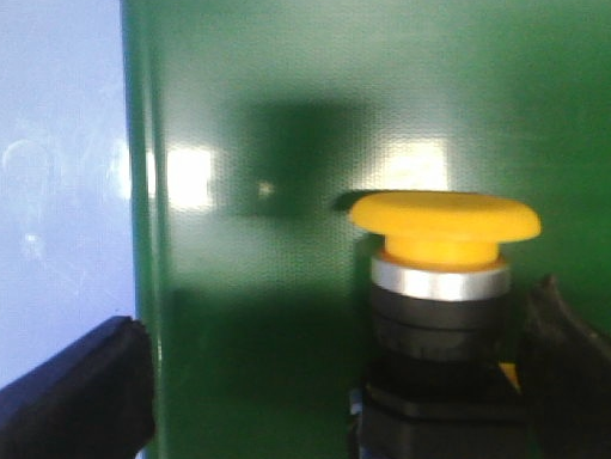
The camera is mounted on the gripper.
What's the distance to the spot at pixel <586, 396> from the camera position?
9.4 cm

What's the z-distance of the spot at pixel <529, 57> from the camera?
13.9 cm

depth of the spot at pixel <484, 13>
13.8 cm

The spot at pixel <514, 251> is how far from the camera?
14.4 cm

